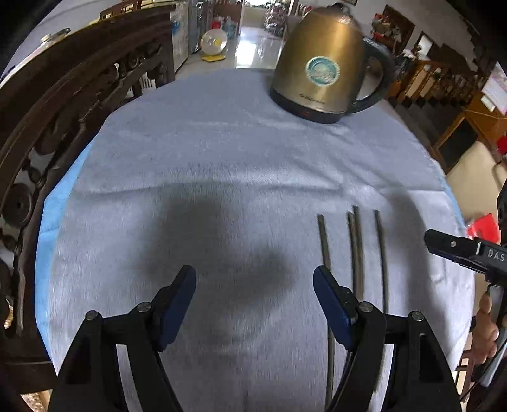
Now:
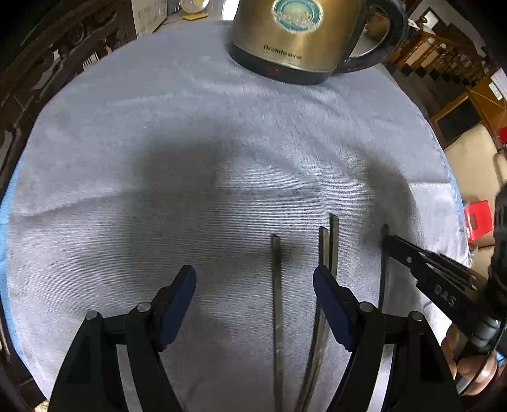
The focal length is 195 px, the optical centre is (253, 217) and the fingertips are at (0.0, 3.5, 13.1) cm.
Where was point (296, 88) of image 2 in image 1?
[321, 125]
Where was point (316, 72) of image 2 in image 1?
[334, 113]
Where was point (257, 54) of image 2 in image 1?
[294, 100]
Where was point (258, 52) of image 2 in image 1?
[295, 99]
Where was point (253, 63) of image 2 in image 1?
[291, 107]
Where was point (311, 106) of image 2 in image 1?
[332, 138]
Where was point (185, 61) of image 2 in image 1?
[239, 100]
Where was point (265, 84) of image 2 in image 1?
[300, 122]
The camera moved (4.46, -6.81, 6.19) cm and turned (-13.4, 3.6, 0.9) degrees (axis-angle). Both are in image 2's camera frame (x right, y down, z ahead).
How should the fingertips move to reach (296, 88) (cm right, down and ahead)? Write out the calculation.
Same point in image 1: (321, 125)
Lens distortion: too large to triangulate
Depth by eye: about 19.7 cm
Right of the camera: about 5.3 cm
Down from the camera: about -15.9 cm
Offset = (right, down, depth) - fingertips = (5.3, -15.9, 19.7) - (0.0, 3.5, 13.1) = (5.3, -19.4, 6.6) cm
Between the fingers? no
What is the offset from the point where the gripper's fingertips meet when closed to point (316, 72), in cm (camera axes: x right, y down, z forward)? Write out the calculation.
Same point in image 1: (334, 113)
Lens distortion: too large to triangulate
Depth by eye: about 18.1 cm
Right of the camera: about 7.7 cm
Down from the camera: about -17.8 cm
Offset = (right, down, depth) - fingertips = (7.7, -17.8, 18.1) - (0.0, 3.5, 13.1) = (7.7, -21.3, 5.0) cm
Between the fingers? no
